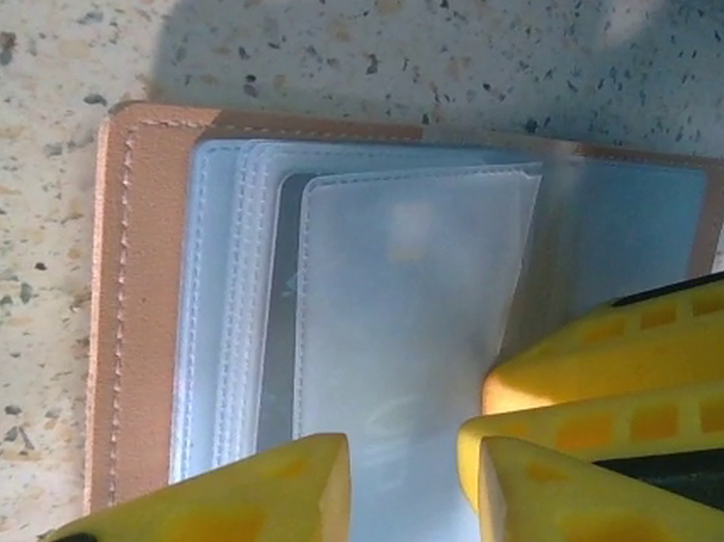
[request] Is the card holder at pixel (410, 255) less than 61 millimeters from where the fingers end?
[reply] Yes
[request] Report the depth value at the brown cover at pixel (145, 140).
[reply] 99 millimeters
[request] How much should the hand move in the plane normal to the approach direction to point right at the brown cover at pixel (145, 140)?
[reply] Left: 41 millimeters, up: 39 millimeters
